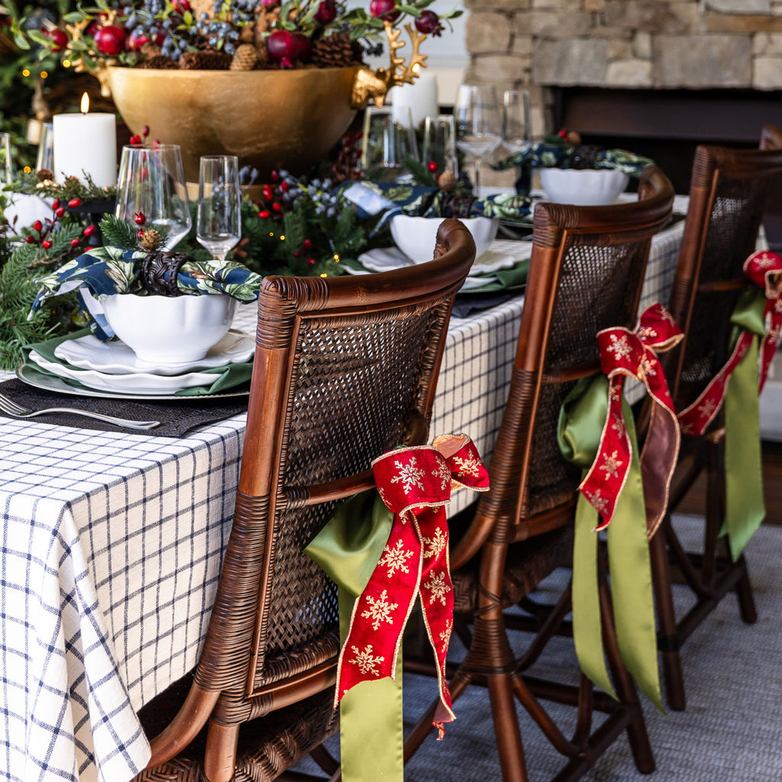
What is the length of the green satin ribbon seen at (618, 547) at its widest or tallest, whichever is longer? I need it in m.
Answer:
0.53m
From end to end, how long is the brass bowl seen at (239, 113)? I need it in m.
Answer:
0.41m
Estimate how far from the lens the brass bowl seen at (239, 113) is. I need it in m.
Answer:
2.82m
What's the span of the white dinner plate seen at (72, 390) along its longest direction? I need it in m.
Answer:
0.28m
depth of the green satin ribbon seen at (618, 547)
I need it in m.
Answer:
2.57m
